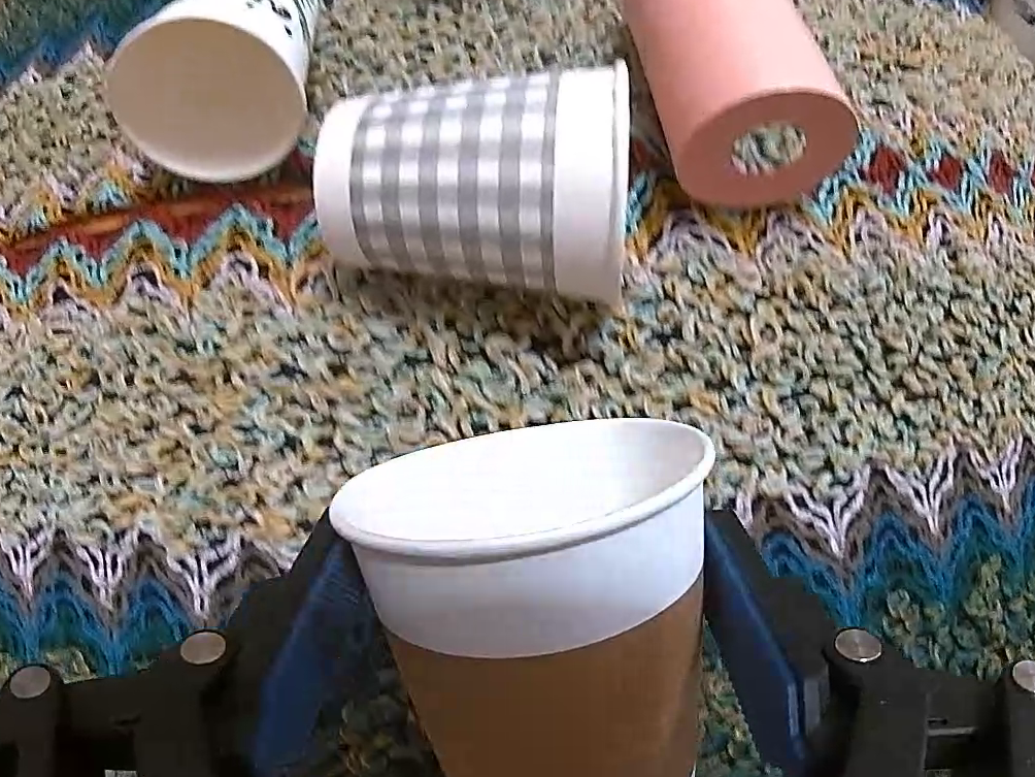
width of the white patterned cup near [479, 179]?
Around 2.2 in.
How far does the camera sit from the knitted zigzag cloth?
Around 7.5 in.
